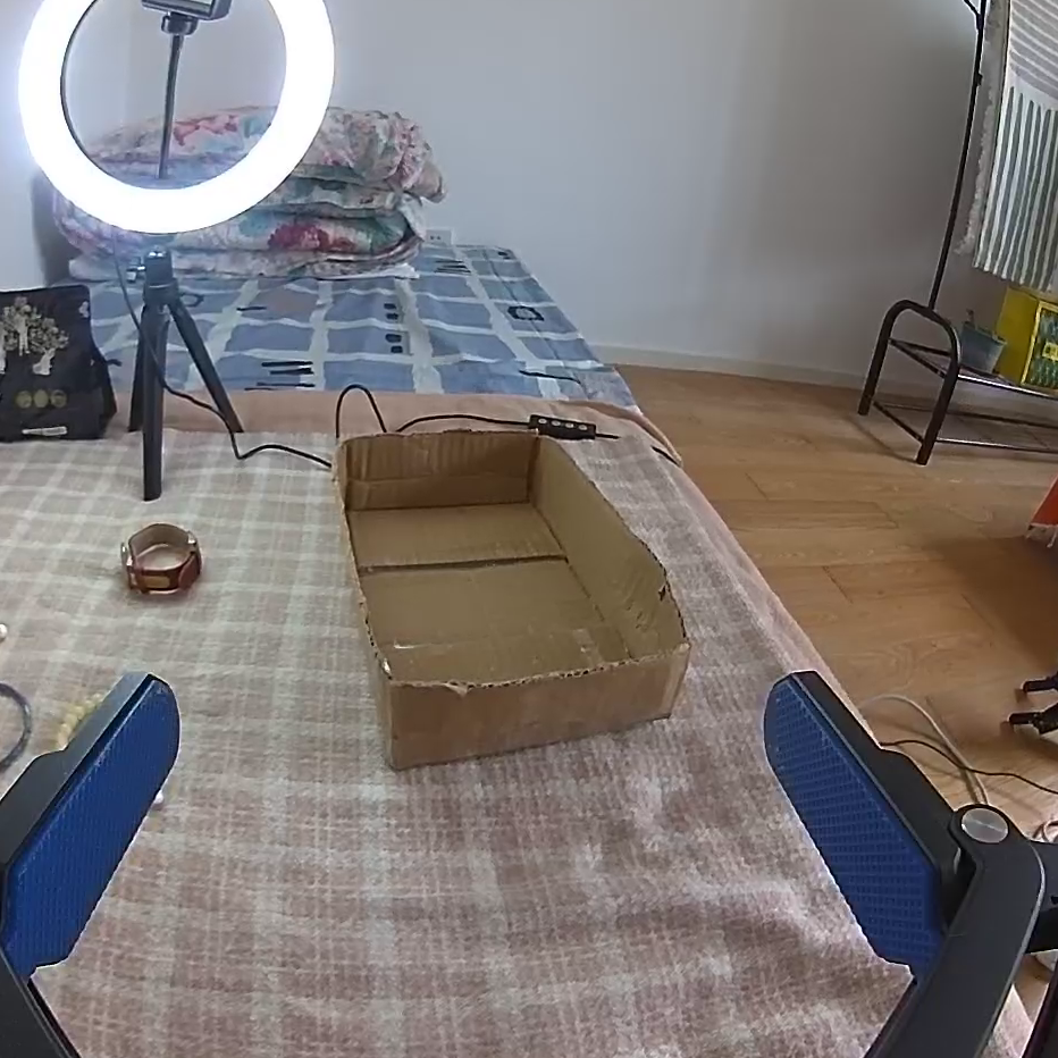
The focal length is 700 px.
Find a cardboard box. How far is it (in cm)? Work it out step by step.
Pixel: (520, 620)
Edges: (362, 607), (653, 554)
Apparent size = √((653 - 362)² + (607 - 554)²) = 296 px
True size ≈ 18.8 cm
Distance from the camera = focal length × true size / apparent size = 700 × 18.8 / 296 = 44.5 cm
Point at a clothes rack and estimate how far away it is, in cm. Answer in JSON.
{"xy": [949, 379], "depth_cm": 148.6}
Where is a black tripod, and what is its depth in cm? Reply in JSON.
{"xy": [160, 307], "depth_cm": 53.7}
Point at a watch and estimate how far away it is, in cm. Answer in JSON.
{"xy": [160, 559], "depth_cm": 46.1}
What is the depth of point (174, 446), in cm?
60.7
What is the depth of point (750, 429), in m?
1.650
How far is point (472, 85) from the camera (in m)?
1.545
